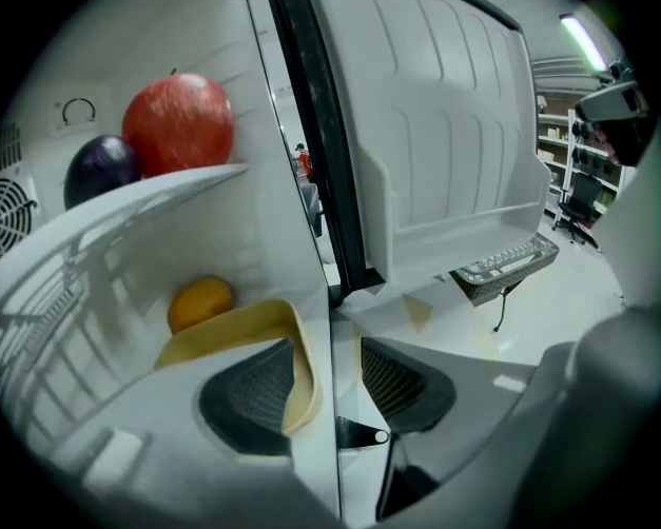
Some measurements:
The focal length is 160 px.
The distance from the camera to the shallow yellow container at 242,325 is 15.6 cm.
The additional distance from the camera to the point at 400,286, beyond the orange at 200,301, is 9.8 cm.
A string stretched from the shallow yellow container at 242,325 to the point at 224,154 would measure 16.1 cm.
In camera coordinates, the point at 350,267 has a depth of 19.8 cm.
